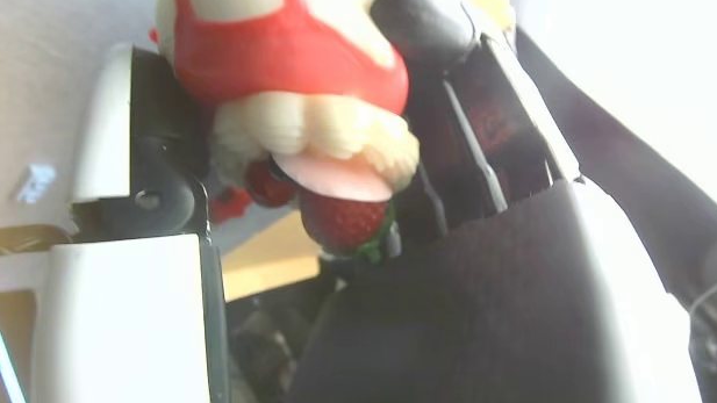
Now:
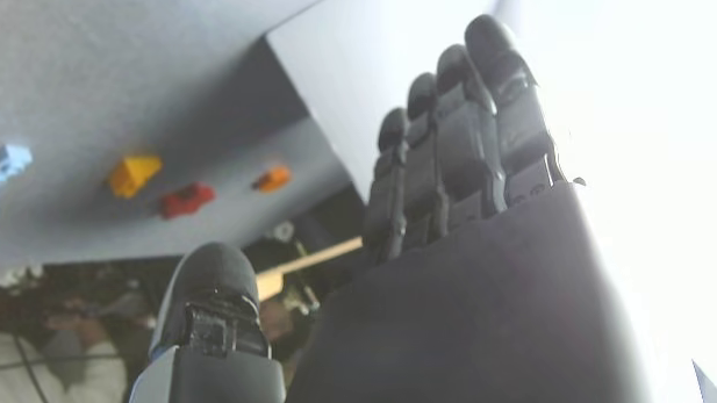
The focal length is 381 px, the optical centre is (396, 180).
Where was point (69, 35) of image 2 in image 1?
[32, 54]
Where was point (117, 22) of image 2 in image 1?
[68, 34]
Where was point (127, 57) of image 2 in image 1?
[95, 67]
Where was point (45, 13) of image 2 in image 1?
[1, 37]
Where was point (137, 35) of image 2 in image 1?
[93, 43]
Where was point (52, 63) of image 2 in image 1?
[31, 83]
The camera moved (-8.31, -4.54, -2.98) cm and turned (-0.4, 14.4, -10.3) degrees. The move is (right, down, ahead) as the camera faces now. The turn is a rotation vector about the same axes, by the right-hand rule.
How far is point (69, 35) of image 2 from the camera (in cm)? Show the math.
Same point in image 1: (32, 54)
Lens distortion: too large to triangulate
Depth by eye ≈ 19.7 cm
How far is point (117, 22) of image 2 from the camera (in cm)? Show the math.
Same point in image 1: (68, 34)
Lens distortion: small
With the camera's turn undone = (68, 34) rotated by (0.4, -14.4, 10.3) degrees = (-104, -99)
Parallax in x = -104 - 117 = -221 px
Pixels from centre = -104 - 396 = -500 px
Depth = (focal length × move right - pixels from centre × move ahead) / parallax = (381 × (-8.31) - (-500) × (-2.98)) / (-221) = (-3166.11 - 1490) / (-221) = -4656.11 / (-221) = 21.1 cm
